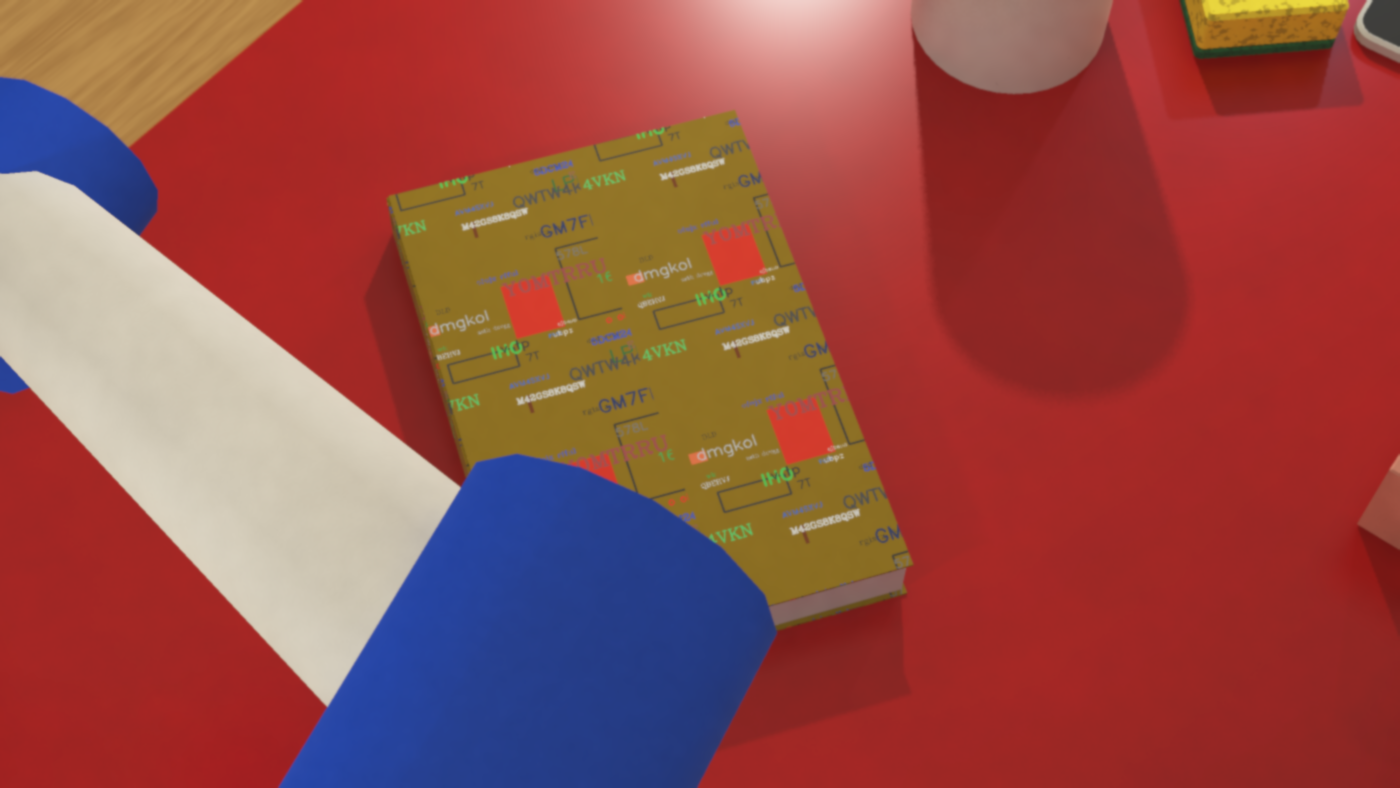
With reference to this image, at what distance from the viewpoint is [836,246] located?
0.95m

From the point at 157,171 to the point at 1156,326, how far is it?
412mm

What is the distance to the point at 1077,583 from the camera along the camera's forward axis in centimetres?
88.3

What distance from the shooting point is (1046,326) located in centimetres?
93.7

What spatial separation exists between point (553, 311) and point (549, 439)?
0.183ft

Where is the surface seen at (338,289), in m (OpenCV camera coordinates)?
(-0.145, -0.042, 0.941)

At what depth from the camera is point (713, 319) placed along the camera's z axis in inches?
35.67

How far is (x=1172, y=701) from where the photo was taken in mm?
861

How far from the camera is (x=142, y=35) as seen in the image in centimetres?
204.1

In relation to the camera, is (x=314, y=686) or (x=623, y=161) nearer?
(x=314, y=686)

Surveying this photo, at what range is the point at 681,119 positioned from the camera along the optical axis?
38.71 inches

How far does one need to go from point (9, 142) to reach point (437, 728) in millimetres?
343

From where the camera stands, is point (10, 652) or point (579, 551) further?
point (10, 652)

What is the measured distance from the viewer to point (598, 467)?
0.87 meters

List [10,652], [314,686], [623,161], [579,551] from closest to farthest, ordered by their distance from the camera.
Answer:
[579,551] < [314,686] < [10,652] < [623,161]

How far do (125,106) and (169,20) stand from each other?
3.78 inches

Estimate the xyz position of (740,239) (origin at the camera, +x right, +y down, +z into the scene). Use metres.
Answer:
(0.016, -0.061, 0.924)

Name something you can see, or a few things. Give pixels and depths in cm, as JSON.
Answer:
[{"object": "book", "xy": [655, 352], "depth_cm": 89.9}]
